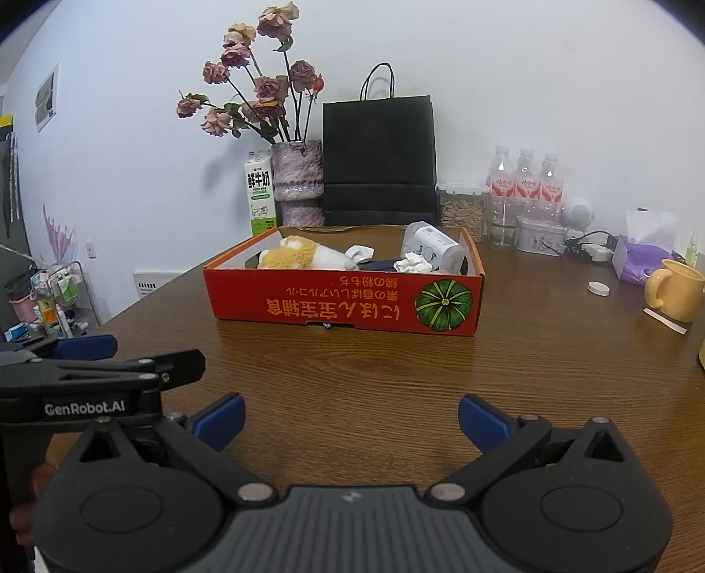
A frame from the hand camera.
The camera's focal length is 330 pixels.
[INFO] distant one of pixel [623, 325], pixel [568, 93]: pixel [568, 93]
[INFO] line length pixel [561, 299] to pixel [623, 325]: 10.8 centimeters
[INFO] pixel [568, 93] → pixel [134, 127] length: 142.7 centimeters
